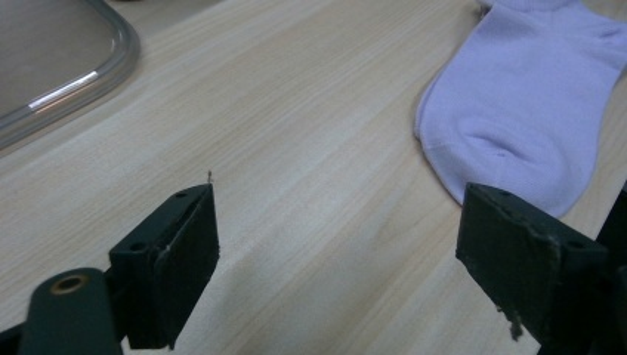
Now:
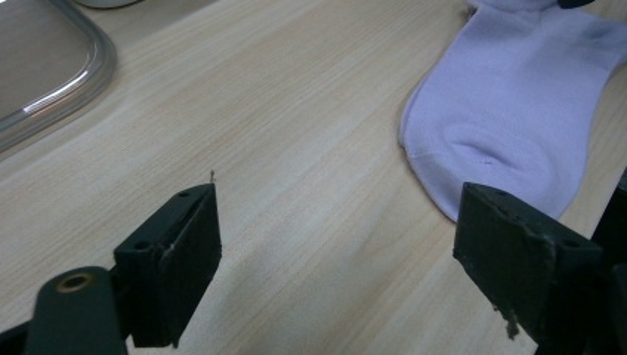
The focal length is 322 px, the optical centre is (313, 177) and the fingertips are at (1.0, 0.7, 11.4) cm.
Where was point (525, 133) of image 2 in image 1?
[537, 128]
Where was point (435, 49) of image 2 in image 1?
[449, 45]
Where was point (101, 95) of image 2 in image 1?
[124, 82]
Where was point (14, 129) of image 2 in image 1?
[42, 113]
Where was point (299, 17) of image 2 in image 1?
[316, 11]
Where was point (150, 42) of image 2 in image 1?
[172, 32]
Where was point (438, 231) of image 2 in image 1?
[452, 219]
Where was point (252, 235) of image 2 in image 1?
[261, 228]
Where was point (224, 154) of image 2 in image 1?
[245, 141]
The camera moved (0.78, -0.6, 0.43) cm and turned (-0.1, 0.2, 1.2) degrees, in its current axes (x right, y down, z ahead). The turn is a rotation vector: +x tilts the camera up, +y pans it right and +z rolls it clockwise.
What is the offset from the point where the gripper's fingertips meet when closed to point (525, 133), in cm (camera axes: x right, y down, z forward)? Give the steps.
In image 1: (537, 128)
Lens distortion: small
Corrected for the turn = (537, 128) rotated by (0.1, -0.2, -1.2) degrees = (534, 123)
Shift in y = 123 - 133 = -10 px
Pixels from centre = 123 - 177 = -54 px
Depth = (focal length · move down - pixels from centre · move ahead) / shift = (322 · (-0.6) - (-54) · 0.43) / (-10) = (-193.2 - (-23.22)) / (-10) = -169.98 / (-10) = 17.0 cm
Right of the camera = (x - centre x) · depth / focal length = (525 - 313) · 17.0 / 322 = 11.2 cm
Down from the camera = (y - centre y) · depth / focal length = (133 - 177) · 17.0 / 322 = -2.3 cm
From the fingertips = (right, down, depth) - fingertips = (11.2, -2.3, 17.0) - (1.0, 0.7, 11.4) = (10.2, -3.0, 5.6) cm
Is that point where the fingertips would close? no
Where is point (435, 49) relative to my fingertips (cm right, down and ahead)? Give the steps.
In image 1: (449, 45)
Lens distortion: small
Corrected for the turn = (449, 45) rotated by (0.1, -0.2, -1.2) degrees = (445, 42)
Shift in x = 445 - 435 = 10 px
Pixels from centre = 445 - 313 = 132 px
Depth = (focal length · move right - pixels from centre · move ahead) / shift = (322 · 0.78 - 132 · 0.43) / 10 = (251.16 - 56.76) / 10 = 194.4 / 10 = 19.4 cm
Right of the camera = (x - centre x) · depth / focal length = (435 - 313) · 19.4 / 322 = 7.4 cm
Down from the camera = (y - centre y) · depth / focal length = (49 - 177) · 19.4 / 322 = -7.7 cm
From the fingertips = (right, down, depth) - fingertips = (7.4, -7.7, 19.4) - (1.0, 0.7, 11.4) = (6.4, -8.4, 8.0) cm
Is that point where the fingertips would close? no
